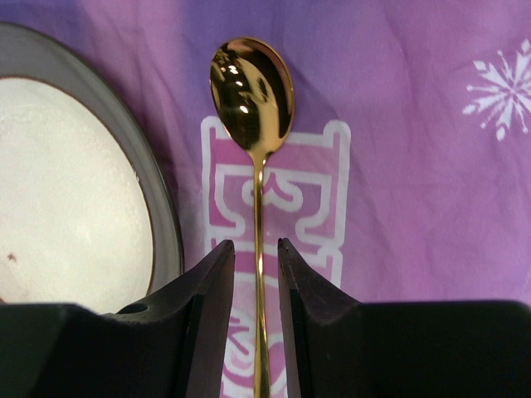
Prompt: How much do the fingers need to go left or right to get in line with the spoon at <251, 86>? Measure in mm. Roughly is fine.
Response: 1mm left.

Prompt: Along the tool's pointing axis, how far past the tip is the cloth at <399, 182>? Measure in mm. Roughly is fine.
Response: Approximately 17mm.

Prompt: How far forward must the end effector still travel before its fingertips come level with the spoon at <251, 86>? Measure in mm. Roughly is fine.
Response: Approximately 41mm.

Prompt: How far sideways must you move the gripper to be aligned with the cloth at <399, 182>? Measure in mm. Roughly is fine.
Response: 63mm right.

